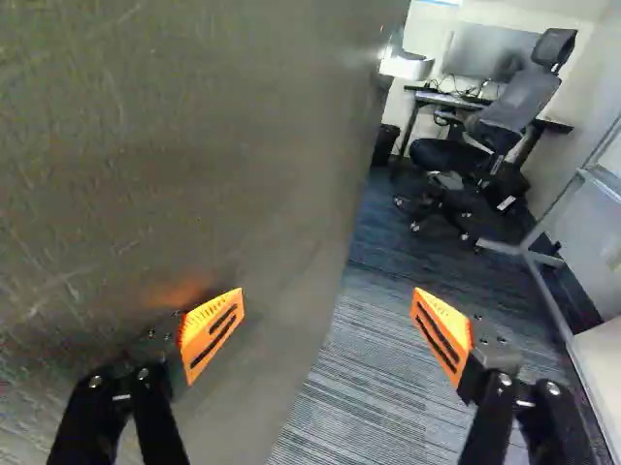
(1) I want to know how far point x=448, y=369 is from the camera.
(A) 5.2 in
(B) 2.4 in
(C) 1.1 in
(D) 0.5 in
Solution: A
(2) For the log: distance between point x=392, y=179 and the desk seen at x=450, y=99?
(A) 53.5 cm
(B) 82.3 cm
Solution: B
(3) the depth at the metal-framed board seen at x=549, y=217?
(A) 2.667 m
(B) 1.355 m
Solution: B
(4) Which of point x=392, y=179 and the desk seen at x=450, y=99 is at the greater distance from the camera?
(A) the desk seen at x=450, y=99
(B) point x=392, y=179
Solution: B
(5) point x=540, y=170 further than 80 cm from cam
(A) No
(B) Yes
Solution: B
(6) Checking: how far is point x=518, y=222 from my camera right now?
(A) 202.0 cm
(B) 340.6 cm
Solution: A
